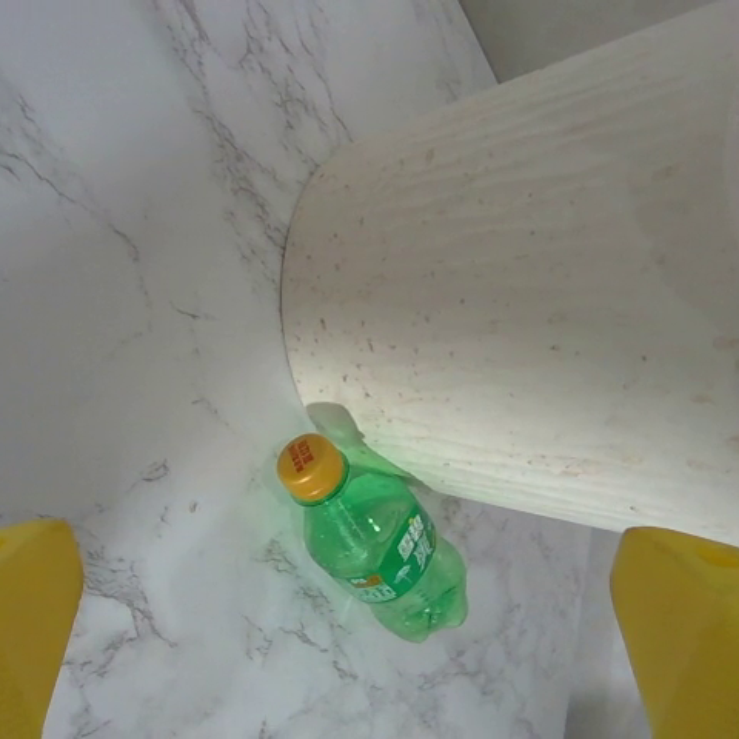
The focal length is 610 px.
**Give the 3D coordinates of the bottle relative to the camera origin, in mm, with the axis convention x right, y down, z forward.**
(15, 83, 298)

